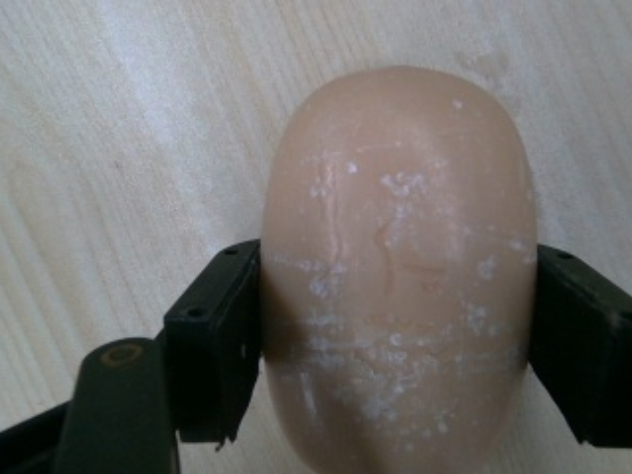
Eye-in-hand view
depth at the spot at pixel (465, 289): 68 mm
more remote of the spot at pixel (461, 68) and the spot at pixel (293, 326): The spot at pixel (461, 68)
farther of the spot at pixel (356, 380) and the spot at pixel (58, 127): The spot at pixel (58, 127)
